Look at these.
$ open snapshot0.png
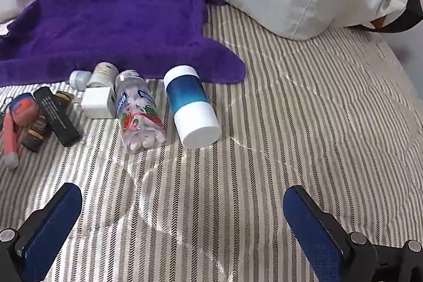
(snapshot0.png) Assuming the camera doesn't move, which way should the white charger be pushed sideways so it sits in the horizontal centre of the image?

right

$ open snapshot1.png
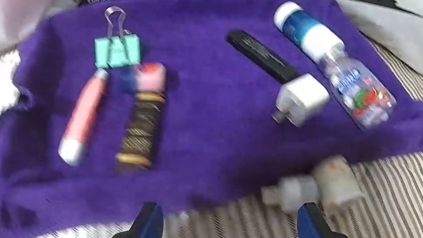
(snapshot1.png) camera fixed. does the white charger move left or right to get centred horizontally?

left

